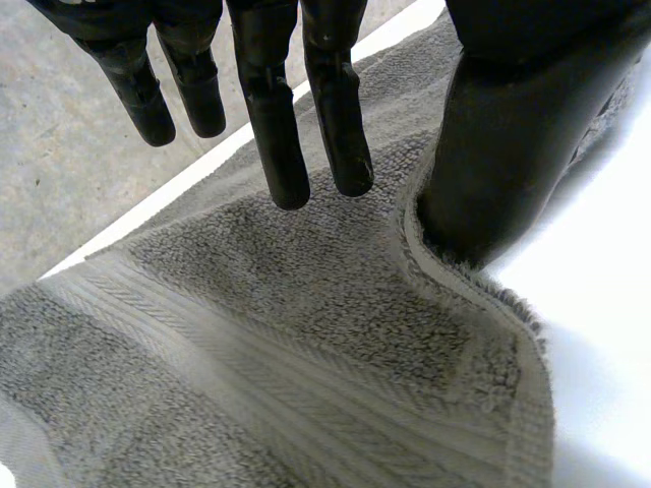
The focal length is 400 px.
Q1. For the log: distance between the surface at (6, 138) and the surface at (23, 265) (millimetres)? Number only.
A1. 167

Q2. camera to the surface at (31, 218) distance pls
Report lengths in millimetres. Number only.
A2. 533

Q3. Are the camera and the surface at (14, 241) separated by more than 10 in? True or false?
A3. true

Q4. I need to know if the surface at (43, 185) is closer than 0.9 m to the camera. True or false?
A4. true

